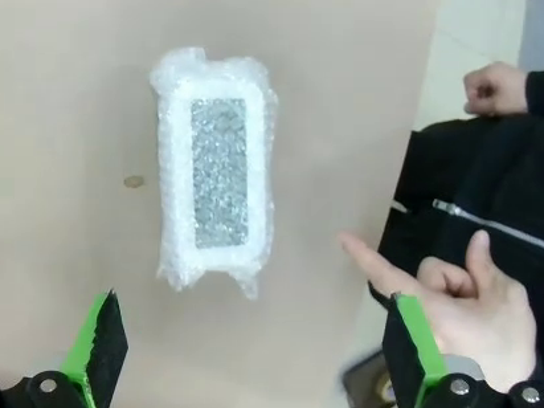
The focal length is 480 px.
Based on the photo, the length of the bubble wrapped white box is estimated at 15.3 cm.
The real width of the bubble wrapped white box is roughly 8.0 cm.
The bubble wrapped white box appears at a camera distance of 33.9 cm.
